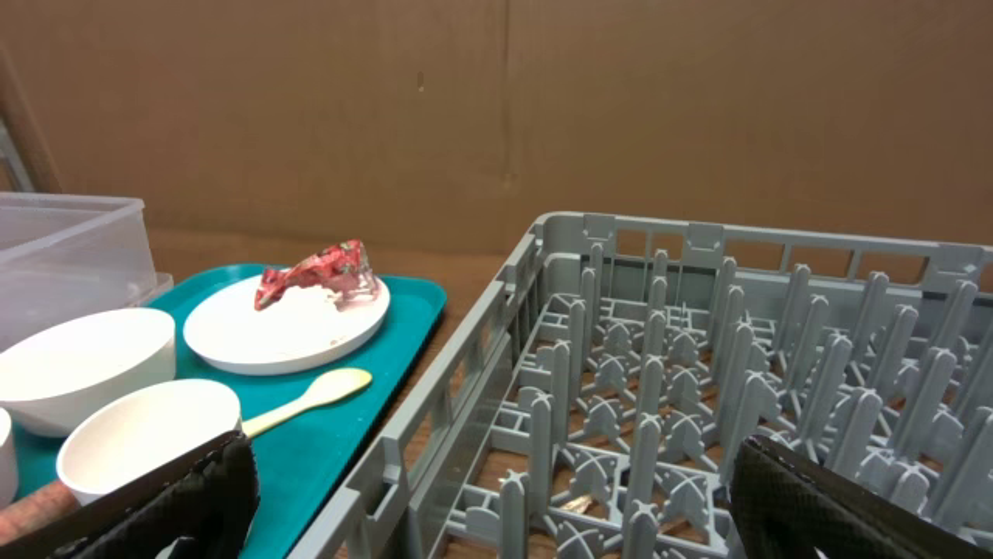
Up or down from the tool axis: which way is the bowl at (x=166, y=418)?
down
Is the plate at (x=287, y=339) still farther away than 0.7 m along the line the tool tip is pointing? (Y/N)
N
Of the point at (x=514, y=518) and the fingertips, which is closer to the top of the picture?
the fingertips
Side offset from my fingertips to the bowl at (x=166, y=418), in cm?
left 17.2 cm
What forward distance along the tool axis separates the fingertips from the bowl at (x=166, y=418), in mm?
around 135 mm
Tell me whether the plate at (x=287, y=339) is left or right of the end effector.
left
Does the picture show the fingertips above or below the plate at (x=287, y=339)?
below
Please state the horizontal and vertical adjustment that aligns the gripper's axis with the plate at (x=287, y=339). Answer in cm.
left 18.9 cm; down 17.2 cm
